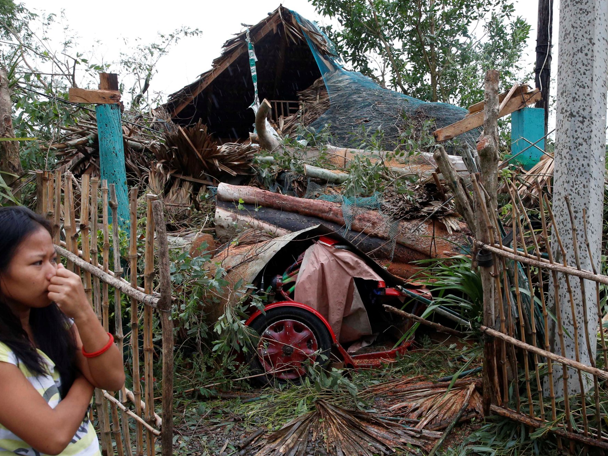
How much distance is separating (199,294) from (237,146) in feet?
13.5

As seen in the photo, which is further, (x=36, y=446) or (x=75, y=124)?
(x=75, y=124)

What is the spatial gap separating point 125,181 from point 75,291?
4819 mm

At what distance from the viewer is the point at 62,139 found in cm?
784

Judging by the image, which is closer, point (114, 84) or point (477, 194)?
point (477, 194)

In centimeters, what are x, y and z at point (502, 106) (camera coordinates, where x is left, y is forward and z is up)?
(-172, 467, 105)

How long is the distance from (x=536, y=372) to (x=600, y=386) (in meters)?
0.44

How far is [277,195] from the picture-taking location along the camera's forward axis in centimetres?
573

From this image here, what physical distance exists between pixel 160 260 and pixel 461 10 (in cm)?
1261

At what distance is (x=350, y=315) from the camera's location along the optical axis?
15.2 feet

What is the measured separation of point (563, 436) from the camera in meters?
3.08

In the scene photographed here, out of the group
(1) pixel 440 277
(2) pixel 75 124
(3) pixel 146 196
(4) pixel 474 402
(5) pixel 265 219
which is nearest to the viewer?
(3) pixel 146 196

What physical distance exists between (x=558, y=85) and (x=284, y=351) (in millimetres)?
2712

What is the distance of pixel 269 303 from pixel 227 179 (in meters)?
3.44

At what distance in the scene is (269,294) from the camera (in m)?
4.57

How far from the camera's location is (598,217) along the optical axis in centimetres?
333

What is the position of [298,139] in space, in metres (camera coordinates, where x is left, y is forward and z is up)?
(0.08, 8.81, 1.41)

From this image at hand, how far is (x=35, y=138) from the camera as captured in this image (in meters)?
2.61

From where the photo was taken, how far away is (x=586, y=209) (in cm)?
328

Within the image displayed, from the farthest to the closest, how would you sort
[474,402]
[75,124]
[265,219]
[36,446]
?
[75,124], [265,219], [474,402], [36,446]

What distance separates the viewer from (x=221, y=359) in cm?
450

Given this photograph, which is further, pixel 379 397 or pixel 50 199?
pixel 379 397

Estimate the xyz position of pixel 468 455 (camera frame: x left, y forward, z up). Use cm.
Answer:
(-102, 330, -140)
